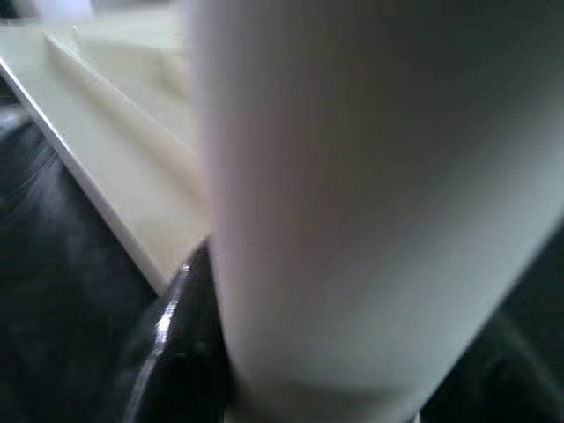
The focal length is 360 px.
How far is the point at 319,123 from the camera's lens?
47 millimetres

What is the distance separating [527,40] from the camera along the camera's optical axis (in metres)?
0.04

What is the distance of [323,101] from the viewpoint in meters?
0.05

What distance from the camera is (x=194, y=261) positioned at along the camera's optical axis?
68 mm

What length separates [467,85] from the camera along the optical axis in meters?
0.04

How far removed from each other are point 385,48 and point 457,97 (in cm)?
1.1

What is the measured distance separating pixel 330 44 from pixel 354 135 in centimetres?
1.2

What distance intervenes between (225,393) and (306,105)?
0.05m

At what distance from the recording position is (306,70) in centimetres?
4.5

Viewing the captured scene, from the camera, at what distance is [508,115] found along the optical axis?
4.4 centimetres

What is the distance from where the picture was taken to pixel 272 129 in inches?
1.91

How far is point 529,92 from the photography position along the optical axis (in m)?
0.04

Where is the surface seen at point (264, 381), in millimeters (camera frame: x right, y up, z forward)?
(-3, -29, 59)

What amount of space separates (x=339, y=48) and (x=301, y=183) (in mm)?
19

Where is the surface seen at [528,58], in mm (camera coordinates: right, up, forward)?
(29, 18, 41)

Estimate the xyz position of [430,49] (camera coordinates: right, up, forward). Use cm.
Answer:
(1.8, 1.9, 4.2)
